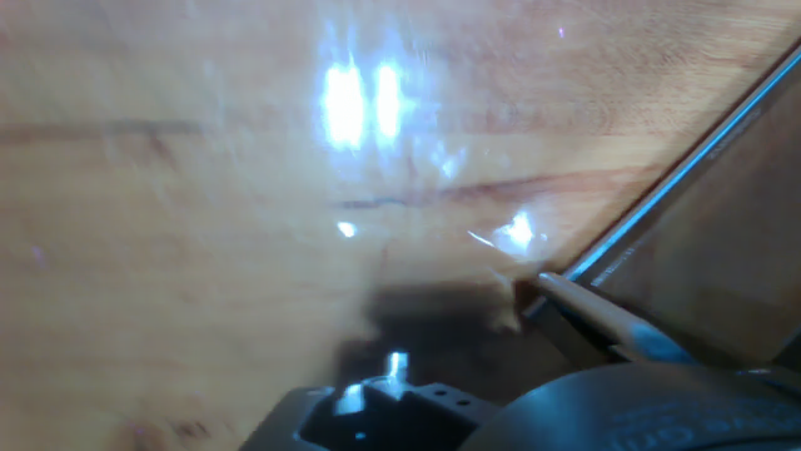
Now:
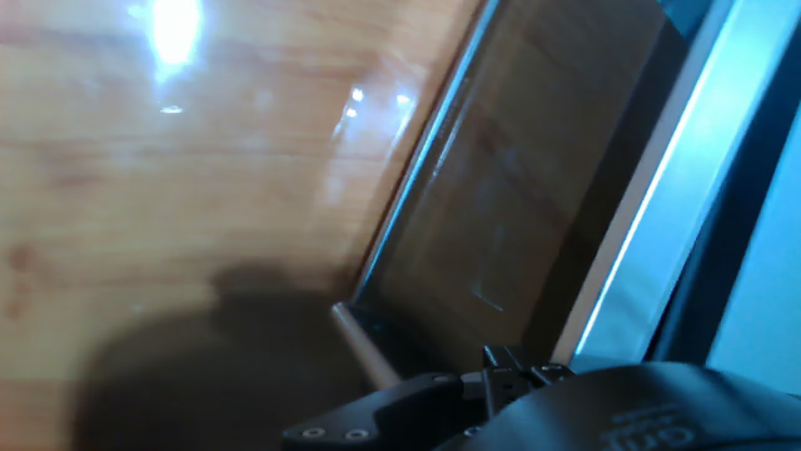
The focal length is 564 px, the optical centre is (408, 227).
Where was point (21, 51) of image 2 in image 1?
[425, 211]
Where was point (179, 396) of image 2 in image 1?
out of view
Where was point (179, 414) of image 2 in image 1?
out of view
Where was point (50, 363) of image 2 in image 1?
out of view
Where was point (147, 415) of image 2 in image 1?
out of view
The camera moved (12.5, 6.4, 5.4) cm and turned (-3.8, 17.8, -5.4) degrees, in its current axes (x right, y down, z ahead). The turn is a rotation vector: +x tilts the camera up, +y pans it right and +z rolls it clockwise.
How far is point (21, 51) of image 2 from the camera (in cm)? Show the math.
In image 1: (425, 211)
Lens distortion: small
Corrected for the turn = (425, 211) rotated by (3.8, -17.8, 5.4) degrees = (249, 165)
Parallax in x = 249 - 21 = 228 px
Pixels from centre = 249 - 408 = -159 px
Depth = (focal length · move right - pixels from centre · move ahead) / parallax = (564 · 12.5 - (-159) · 5.4) / 228 = (7050 - (-858.6)) / 228 = 7908.6 / 228 = 34.7 cm
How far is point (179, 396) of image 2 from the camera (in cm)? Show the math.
In image 1: out of view, so can't triangulate
Depth by eye ≈ 41.5 cm
